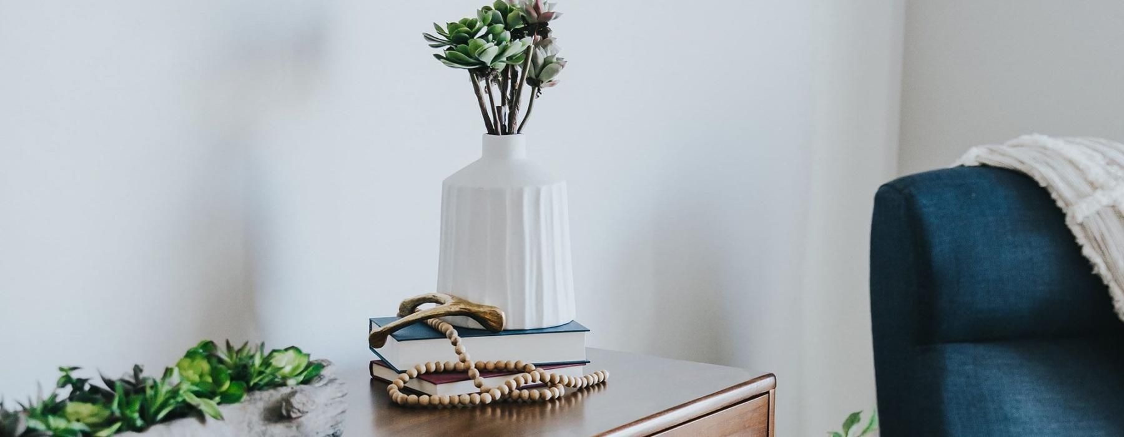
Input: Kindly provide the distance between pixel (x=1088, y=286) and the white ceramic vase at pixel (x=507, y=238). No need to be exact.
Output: It's about 0.8 m.
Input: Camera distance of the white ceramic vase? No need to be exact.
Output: It's roughly 1.6 m from the lens.
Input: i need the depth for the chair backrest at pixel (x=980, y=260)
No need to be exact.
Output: I'd estimate 1.8 m.
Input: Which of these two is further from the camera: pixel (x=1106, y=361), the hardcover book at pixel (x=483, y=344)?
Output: Probably pixel (x=1106, y=361).
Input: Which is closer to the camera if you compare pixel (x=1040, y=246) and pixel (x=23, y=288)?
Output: Pixel (x=23, y=288) is closer to the camera.
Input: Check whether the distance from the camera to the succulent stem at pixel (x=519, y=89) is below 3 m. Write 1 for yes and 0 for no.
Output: 1
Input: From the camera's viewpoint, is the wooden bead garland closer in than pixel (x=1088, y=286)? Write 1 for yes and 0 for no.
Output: 1
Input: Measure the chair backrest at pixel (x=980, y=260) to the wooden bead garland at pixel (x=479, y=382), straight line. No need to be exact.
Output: Around 0.7 m, point to point.
